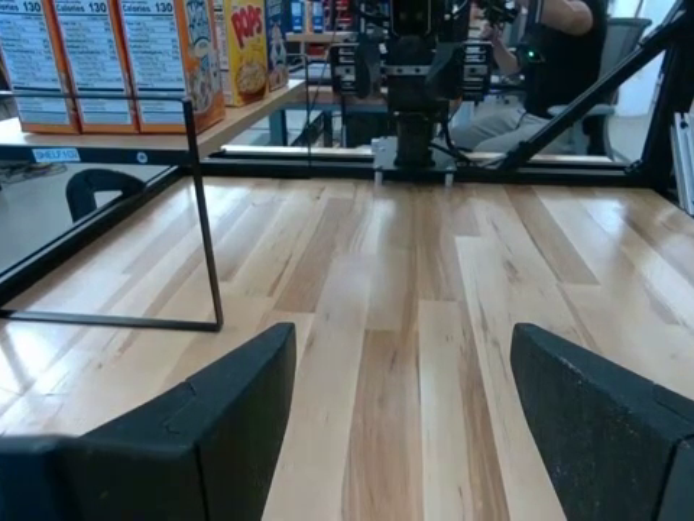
[request] Assess if the point at (367,60) is at a larger distance from the camera than the point at (548,210). Reply YES or NO.
[reply] NO
[request] What's nearer the camera in this picture, the point at (182,242) or the point at (84,45)?
[reply] The point at (84,45) sits closer.
[request] For this image, determine the depth of the point at (428,41).
[reply] Approximately 20.7 inches.
[request] Seen from the camera, which is farther off, the point at (395,54) or the point at (603,196)?
[reply] The point at (603,196) lies farther out.
[request] Using depth, how far is the point at (428,41) from the point at (182,242)?
[reply] Approximately 14.2 inches.
